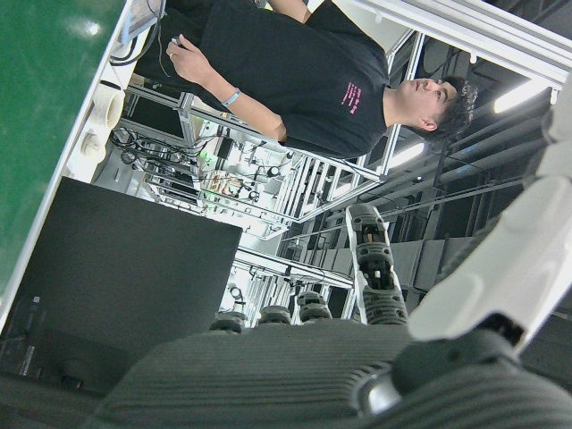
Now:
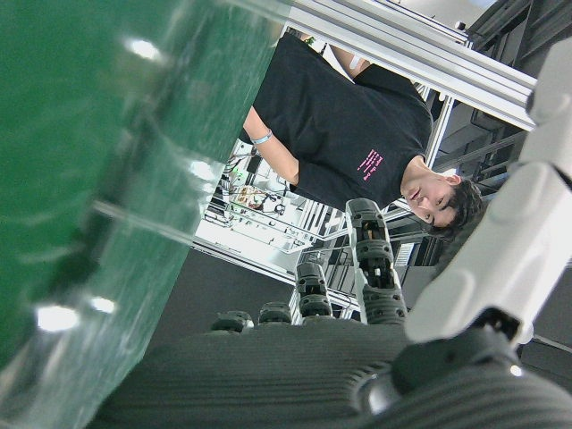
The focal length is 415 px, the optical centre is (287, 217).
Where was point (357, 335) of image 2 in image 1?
on the gripper
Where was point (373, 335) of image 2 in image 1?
on the gripper
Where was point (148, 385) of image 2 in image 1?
on the gripper
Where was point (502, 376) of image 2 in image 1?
on the gripper
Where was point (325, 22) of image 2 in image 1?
out of view
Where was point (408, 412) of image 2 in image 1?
on the gripper
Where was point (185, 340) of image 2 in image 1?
on the gripper
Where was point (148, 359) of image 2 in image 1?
on the gripper
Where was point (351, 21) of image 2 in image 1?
out of view
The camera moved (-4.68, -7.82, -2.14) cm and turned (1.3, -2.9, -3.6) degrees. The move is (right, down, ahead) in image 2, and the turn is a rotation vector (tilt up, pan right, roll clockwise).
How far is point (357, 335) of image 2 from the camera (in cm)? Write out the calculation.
Match in image 1: it moves with the camera, so can't triangulate
Depth by eye ~ 9.2 cm
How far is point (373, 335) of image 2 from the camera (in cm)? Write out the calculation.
Match in image 1: it moves with the camera, so can't triangulate
Depth by eye ~ 9.2 cm
